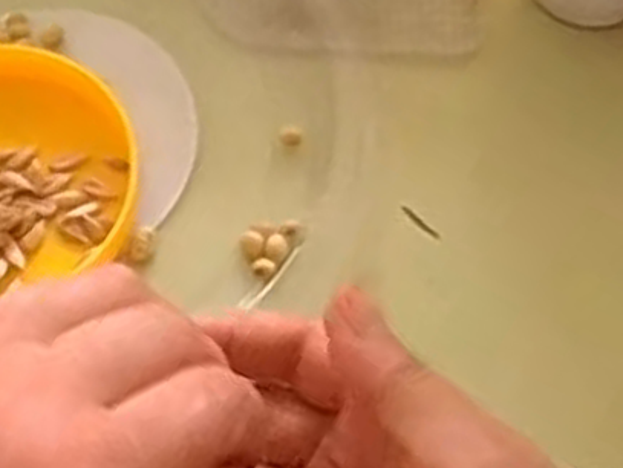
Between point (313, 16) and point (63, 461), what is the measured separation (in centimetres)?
23.5

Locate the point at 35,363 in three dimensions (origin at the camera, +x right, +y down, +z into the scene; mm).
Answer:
(-64, 30, 259)

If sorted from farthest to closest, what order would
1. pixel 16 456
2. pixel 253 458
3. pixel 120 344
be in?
pixel 253 458 > pixel 120 344 > pixel 16 456

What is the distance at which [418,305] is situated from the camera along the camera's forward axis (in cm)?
38.3

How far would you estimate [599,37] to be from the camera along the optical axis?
44.1 centimetres

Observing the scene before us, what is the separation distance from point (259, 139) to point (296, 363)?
11.6 cm

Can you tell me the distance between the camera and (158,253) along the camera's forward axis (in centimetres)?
38.7

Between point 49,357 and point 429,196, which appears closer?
point 49,357

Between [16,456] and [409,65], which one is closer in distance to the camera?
[16,456]

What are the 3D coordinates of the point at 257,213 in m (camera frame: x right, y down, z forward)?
(-0.019, -0.007, 0.394)

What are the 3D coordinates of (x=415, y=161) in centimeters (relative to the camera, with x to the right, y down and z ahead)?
(3.7, -2.6, 40.4)

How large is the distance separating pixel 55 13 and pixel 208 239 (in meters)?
0.113

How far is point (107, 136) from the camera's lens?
39.1cm

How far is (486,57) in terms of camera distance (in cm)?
42.9

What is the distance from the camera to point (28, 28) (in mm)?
423

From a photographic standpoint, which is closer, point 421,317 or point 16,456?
point 16,456

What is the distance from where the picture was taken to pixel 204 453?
0.843 feet

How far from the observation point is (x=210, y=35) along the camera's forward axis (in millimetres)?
426

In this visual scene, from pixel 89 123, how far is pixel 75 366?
151 mm

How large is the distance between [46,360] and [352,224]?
6.05 inches

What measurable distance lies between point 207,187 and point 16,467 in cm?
17.4

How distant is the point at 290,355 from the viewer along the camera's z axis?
31.4 centimetres

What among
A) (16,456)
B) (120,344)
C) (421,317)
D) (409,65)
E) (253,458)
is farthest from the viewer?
(409,65)
